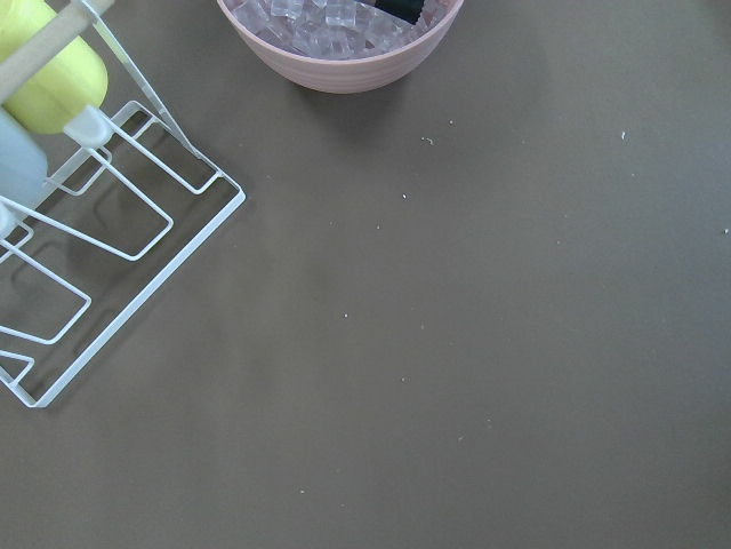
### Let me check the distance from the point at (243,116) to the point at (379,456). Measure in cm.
30.3 centimeters

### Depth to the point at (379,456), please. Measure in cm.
39.2 centimeters

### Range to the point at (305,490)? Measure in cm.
38.7 centimeters

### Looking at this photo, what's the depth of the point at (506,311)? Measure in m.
0.418 meters

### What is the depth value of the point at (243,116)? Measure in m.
0.460 meters

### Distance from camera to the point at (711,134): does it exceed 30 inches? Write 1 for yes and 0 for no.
0

